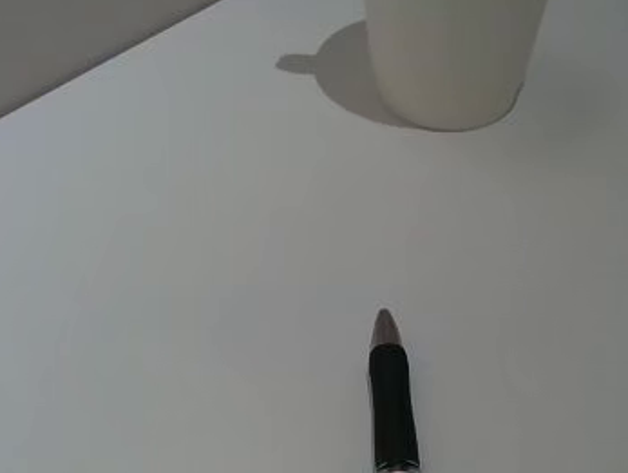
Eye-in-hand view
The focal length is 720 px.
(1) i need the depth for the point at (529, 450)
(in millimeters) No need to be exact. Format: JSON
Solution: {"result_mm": 191}
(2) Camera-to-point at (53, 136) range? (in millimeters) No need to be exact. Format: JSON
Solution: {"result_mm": 297}
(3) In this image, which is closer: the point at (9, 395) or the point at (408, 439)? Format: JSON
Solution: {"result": "point at (408, 439)"}
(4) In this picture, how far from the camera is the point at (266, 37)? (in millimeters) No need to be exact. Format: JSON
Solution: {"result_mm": 350}
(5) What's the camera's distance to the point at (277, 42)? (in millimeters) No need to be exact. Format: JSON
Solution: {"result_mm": 347}
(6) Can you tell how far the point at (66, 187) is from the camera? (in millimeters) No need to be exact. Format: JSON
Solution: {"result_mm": 272}
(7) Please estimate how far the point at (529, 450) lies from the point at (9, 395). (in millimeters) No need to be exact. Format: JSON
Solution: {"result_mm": 148}
